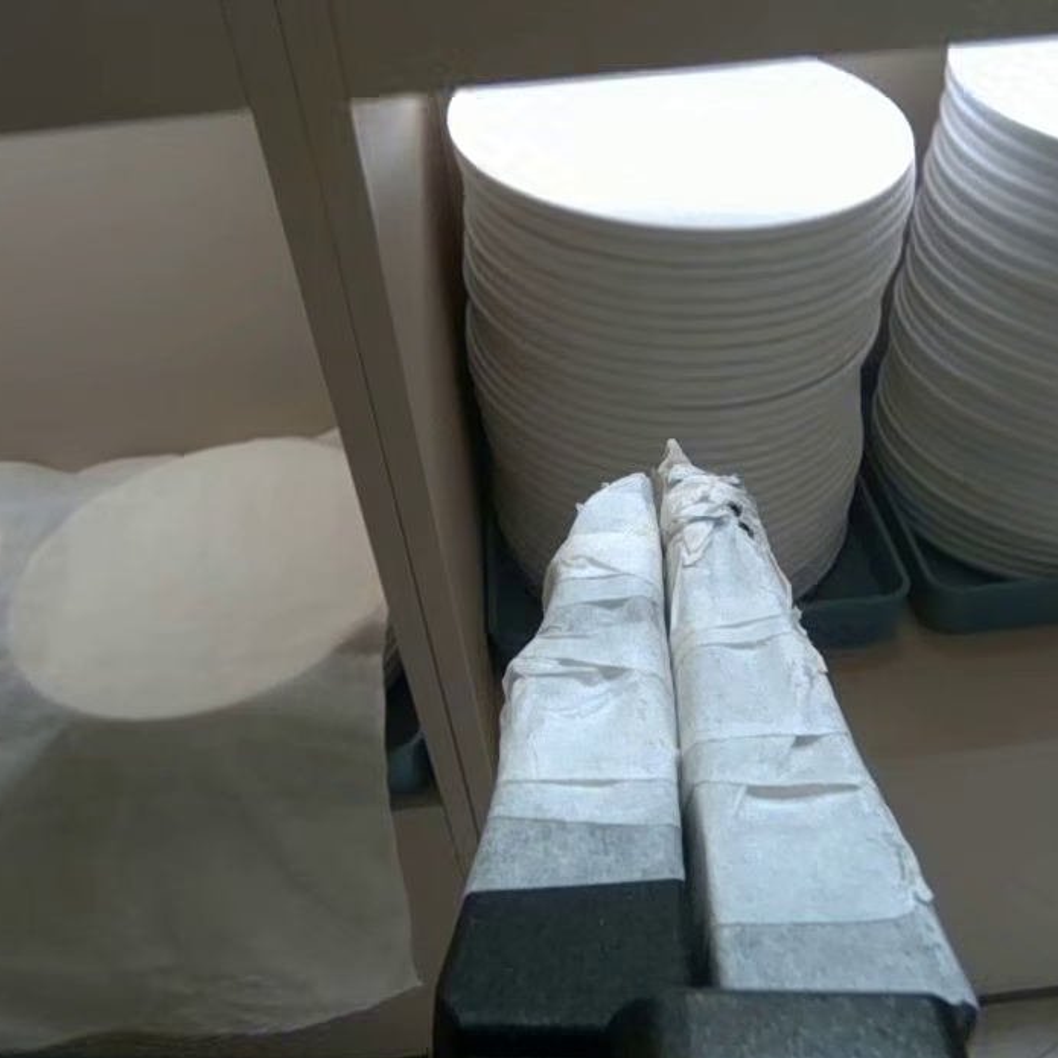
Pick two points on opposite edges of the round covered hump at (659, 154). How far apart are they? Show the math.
Actual size ≈ 21.6 cm
Edge pixels: (476, 170), (908, 133)
Apparent size = √((908 − 476)² + (170 − 133)²) = 434 px
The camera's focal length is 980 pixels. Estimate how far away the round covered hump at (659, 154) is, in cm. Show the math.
Distance from the camera = focal length × actual size / apparent size = 980 × 21.6 / 434 = 48.8 cm
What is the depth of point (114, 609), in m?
0.58
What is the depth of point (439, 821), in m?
0.56
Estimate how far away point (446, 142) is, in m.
0.55
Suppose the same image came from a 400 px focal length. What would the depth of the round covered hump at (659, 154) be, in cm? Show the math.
Distance from the camera = focal length × actual size / apparent size = 400 × 21.6 / 434 = 19.9 cm
